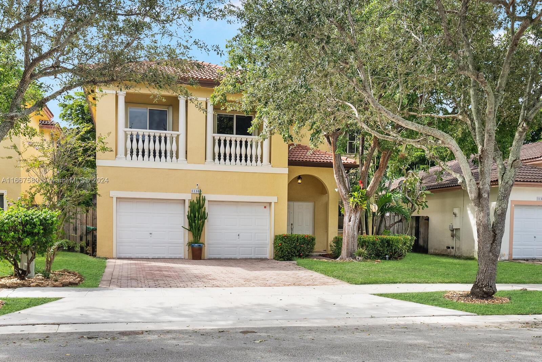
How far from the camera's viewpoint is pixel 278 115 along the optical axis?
40.7 ft

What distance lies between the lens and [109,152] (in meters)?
16.0

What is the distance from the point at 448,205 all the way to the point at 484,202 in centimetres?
1197

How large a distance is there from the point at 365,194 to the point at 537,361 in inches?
424

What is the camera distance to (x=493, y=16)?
1128cm

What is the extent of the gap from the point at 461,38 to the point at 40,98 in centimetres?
1063

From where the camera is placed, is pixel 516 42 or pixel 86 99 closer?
pixel 516 42

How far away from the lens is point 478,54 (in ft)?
37.3

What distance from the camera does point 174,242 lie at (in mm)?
16594

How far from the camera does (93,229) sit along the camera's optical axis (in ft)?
54.9

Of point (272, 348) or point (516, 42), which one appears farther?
point (516, 42)

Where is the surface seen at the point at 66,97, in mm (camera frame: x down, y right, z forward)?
(-1738, -4271, 10289)

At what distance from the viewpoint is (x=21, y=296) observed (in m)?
9.07

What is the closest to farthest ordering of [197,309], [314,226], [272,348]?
[272,348] < [197,309] < [314,226]

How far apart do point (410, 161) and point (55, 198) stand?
40.0ft

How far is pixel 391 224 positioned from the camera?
20.9 m

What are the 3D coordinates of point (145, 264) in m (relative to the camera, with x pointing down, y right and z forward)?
(2.47, -3.68, 14.49)

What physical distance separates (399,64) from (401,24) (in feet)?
2.71

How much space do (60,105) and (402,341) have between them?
74.3 ft

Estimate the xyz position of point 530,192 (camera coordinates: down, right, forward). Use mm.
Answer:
(427, 9622, 18281)

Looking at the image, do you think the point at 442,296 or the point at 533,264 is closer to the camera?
the point at 442,296

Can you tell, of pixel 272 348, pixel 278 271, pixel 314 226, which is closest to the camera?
pixel 272 348

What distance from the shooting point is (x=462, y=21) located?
988 centimetres
